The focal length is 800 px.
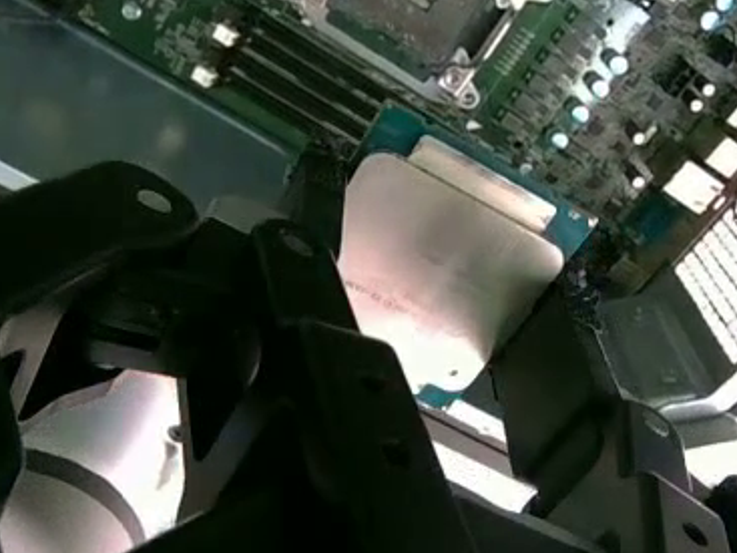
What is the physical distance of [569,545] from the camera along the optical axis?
3.41 inches

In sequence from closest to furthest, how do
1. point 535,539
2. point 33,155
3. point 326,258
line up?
point 535,539, point 326,258, point 33,155

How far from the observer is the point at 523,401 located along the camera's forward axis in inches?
5.61

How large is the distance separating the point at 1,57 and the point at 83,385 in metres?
0.279

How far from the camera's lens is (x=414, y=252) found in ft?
0.470

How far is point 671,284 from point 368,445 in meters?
0.314

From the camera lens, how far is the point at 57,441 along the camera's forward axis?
1.253ft

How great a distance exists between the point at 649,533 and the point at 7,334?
0.072m

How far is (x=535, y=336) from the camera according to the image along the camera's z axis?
146 millimetres

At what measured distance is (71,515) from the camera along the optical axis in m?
0.354

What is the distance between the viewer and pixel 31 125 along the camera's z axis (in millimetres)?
322

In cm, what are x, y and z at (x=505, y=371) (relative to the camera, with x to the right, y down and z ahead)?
(2.6, 1.8, 15.1)

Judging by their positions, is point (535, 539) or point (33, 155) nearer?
point (535, 539)

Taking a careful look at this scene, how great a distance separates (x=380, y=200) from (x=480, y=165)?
1.8 centimetres

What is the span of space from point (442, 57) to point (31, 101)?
0.174 metres

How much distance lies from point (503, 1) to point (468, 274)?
0.230 m

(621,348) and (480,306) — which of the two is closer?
(480,306)

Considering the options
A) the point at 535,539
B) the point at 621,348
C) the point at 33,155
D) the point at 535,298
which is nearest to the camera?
the point at 535,539

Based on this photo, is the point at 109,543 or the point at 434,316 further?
the point at 109,543

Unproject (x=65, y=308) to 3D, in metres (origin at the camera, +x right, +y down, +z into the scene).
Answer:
(-0.035, 0.004, 0.093)

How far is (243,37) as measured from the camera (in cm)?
34.7

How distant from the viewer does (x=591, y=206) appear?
38.9 centimetres

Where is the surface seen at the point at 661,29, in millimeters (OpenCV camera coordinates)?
(127, -107, 347)
